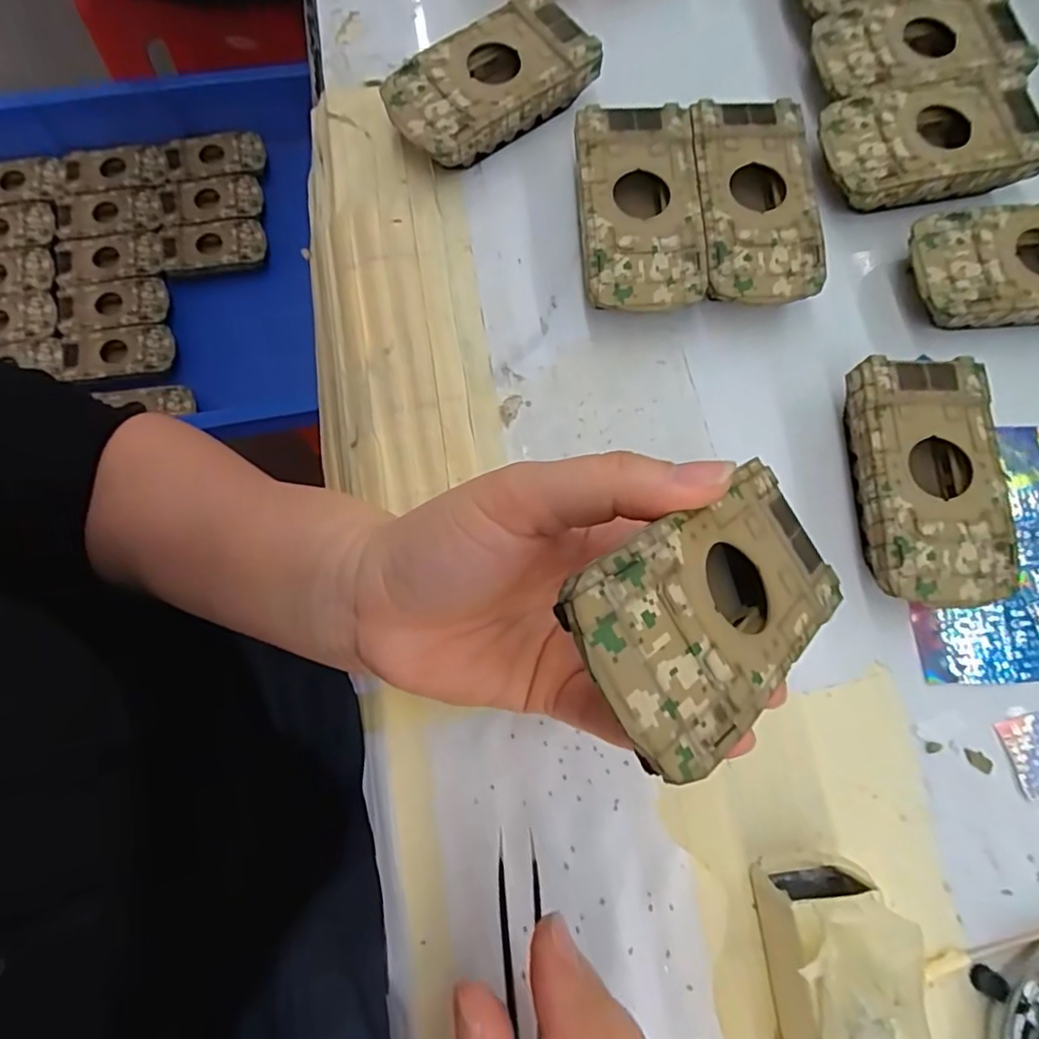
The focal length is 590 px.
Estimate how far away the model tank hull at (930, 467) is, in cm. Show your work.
Endpoints: (909, 361), (951, 608)
Real span ≈ 10.0 cm
Span in the image = √((951 - 909)² + (608 - 361)²) = 251 px
Depth = focal length · real span / span in the image = 590 · 10.0 / 251 = 23.5 cm
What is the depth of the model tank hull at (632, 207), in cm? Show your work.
Endpoints: (631, 108), (649, 311)
Real span ≈ 9.1 cm
Span in the image = √((649 - 631)² + (311 - 108)²) = 204 px
Depth = focal length · real span / span in the image = 590 · 9.1 / 204 = 26.3 cm
